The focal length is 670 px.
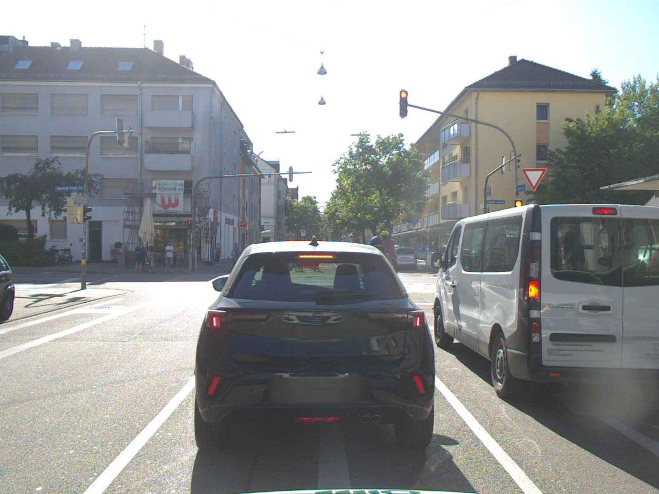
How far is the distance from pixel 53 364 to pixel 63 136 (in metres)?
41.9

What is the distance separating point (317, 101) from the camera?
35457 millimetres

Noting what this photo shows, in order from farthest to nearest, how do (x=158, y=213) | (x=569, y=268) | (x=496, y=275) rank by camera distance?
1. (x=158, y=213)
2. (x=496, y=275)
3. (x=569, y=268)

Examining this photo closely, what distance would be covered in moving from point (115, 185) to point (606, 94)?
35.6 meters

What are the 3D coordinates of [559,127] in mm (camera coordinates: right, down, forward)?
(16363, -8110, 47107)

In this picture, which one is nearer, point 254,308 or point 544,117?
point 254,308

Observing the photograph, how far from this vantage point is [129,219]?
4662 cm

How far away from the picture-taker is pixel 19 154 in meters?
46.8

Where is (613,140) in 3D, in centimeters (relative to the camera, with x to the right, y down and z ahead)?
(1737, -622, 4053)

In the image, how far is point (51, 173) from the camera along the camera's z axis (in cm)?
3855

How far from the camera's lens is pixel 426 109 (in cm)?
2253

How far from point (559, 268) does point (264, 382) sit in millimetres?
3177

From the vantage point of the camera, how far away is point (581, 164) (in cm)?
4044

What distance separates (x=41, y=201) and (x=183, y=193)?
340 inches

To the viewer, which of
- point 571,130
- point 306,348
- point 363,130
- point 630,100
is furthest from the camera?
point 363,130

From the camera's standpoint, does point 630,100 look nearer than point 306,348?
No

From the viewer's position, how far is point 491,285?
7545 mm

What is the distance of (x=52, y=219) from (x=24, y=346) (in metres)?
39.4

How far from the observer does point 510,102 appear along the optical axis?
47.1 m

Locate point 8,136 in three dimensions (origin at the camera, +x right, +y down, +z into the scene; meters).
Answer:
(-22.47, -7.37, 46.56)

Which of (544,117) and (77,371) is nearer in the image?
(77,371)

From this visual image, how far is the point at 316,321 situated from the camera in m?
4.56

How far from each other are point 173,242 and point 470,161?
21.9 m
